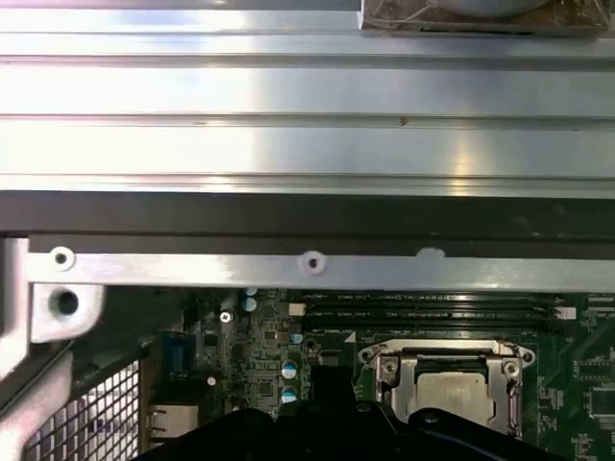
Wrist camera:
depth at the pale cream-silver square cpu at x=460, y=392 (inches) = 8
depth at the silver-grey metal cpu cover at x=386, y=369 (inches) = 8
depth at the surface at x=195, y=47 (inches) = 10
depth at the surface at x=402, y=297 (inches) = 9
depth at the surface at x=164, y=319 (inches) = 6
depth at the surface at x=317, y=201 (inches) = 3
